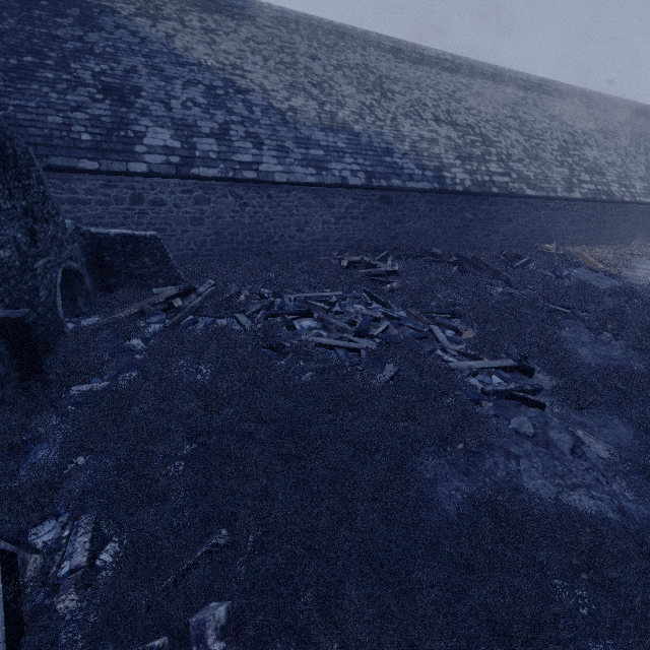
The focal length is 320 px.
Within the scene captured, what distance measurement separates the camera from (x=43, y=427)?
4.08 metres

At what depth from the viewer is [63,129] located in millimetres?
8641

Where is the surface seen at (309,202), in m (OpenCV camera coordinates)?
(-0.55, -4.26, 11.31)

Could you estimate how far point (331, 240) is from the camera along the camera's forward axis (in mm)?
12266

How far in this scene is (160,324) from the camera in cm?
706

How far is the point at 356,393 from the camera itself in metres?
4.90

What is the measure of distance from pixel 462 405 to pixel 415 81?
1654 cm

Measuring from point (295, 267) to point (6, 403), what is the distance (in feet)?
24.6

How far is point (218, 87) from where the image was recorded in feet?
35.9

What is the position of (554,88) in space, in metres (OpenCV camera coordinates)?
(14.28, -14.72, 20.27)

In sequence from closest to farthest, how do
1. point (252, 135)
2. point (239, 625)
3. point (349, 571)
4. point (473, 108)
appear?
point (239, 625) → point (349, 571) → point (252, 135) → point (473, 108)

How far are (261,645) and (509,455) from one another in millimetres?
3786

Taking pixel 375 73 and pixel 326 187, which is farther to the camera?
pixel 375 73

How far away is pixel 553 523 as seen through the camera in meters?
3.62

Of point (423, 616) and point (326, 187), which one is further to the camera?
point (326, 187)

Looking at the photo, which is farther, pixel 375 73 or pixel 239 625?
pixel 375 73

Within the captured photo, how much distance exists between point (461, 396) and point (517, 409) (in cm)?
106

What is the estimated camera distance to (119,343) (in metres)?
6.12

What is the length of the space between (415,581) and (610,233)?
23651mm

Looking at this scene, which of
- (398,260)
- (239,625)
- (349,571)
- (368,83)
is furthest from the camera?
(368,83)

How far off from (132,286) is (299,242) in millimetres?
5760

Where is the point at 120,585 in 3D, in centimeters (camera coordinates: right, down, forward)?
(-174, 222, 276)

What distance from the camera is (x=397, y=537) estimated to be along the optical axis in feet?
10.8
